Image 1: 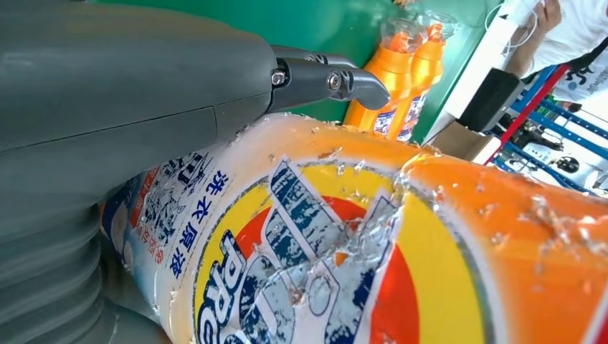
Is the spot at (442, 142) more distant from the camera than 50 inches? No
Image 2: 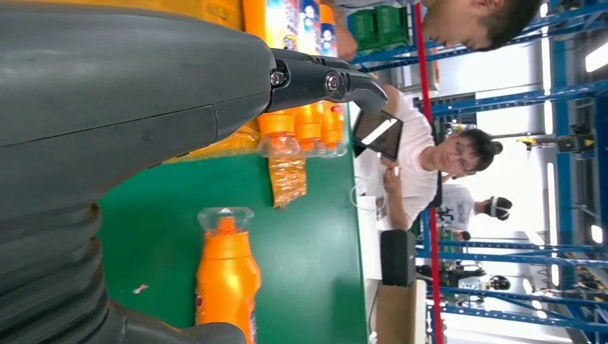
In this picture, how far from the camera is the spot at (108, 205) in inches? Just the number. 11.4
